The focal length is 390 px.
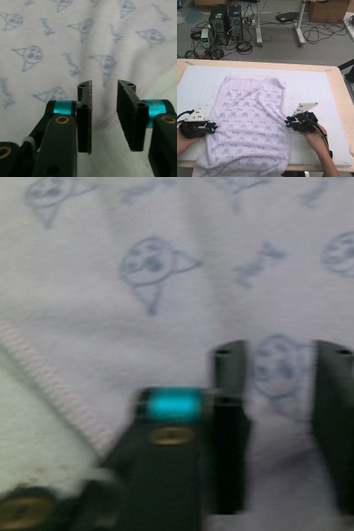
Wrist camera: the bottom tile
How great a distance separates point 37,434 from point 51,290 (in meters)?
0.04

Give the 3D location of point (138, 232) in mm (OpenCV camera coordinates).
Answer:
(-14, -46, 152)

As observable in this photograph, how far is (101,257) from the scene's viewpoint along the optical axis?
0.467 ft

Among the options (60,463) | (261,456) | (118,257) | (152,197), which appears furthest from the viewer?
(152,197)

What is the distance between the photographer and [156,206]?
6.33 inches

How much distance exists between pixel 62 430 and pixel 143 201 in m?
0.10

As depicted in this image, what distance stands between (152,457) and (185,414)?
0.053 feet

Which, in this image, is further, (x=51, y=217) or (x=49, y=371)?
(x=51, y=217)

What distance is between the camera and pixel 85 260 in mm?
142

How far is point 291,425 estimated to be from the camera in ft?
0.32

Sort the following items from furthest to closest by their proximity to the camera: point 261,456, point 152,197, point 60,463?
point 152,197, point 60,463, point 261,456

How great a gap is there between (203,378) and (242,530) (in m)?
0.04

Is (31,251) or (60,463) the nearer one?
(60,463)

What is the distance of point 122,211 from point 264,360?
88 millimetres

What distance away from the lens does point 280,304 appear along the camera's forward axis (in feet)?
0.42

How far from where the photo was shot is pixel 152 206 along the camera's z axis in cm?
16.1

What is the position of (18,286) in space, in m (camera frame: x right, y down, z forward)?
(-0.050, -0.022, 0.136)

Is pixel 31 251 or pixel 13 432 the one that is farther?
pixel 31 251

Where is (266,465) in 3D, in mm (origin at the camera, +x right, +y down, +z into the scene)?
(22, 27, 94)

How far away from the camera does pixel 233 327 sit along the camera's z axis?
0.12 metres

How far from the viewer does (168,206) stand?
0.16 metres

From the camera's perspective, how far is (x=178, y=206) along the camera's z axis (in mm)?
161

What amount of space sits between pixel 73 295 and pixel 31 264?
0.02 metres
